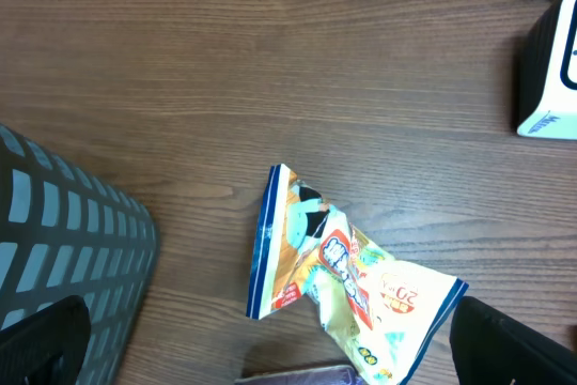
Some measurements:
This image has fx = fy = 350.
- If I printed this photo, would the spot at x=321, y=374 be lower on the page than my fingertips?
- Yes.
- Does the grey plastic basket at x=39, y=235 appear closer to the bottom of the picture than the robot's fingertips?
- No.
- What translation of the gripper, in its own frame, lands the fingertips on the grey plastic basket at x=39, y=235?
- The TCP reaches the grey plastic basket at x=39, y=235 after a tool-frame translation of 12.0 centimetres left, 2.9 centimetres down and 8.4 centimetres forward.
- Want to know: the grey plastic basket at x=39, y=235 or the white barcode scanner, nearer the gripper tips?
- Comparing the grey plastic basket with the white barcode scanner, the fingertips are nearer to the grey plastic basket.
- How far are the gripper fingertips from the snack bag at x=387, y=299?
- The Euclidean distance from the gripper fingertips to the snack bag is 25.5 centimetres.
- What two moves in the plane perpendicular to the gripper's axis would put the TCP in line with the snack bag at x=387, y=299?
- In the end effector's frame, pointing the fingers straight at the snack bag at x=387, y=299 calls for a shift of 11.2 centimetres right and 15.4 centimetres down.
